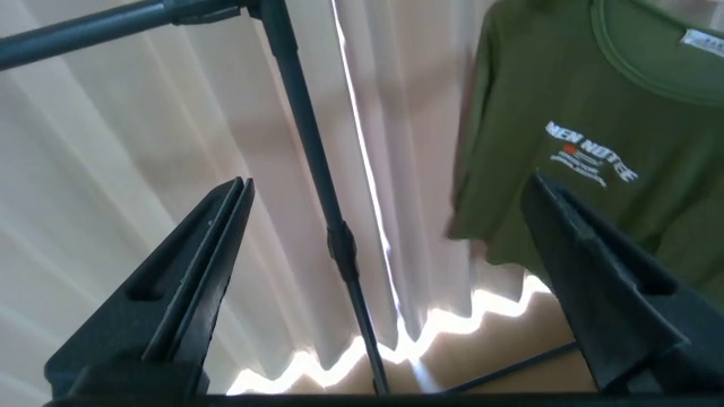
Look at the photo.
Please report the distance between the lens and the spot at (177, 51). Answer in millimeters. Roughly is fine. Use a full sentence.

The distance between the camera and the spot at (177, 51) comes out to 477 mm.

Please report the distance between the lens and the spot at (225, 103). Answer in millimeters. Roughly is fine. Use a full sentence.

The distance between the camera and the spot at (225, 103) comes out to 528 mm.

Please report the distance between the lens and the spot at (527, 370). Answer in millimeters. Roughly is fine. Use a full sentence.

The distance between the camera and the spot at (527, 370) comes out to 1007 mm.

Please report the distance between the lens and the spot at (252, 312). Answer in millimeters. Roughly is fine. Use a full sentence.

The distance between the camera and the spot at (252, 312) comes out to 822 mm.

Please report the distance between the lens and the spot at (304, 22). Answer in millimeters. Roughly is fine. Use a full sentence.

The distance between the camera and the spot at (304, 22) comes out to 499 mm.

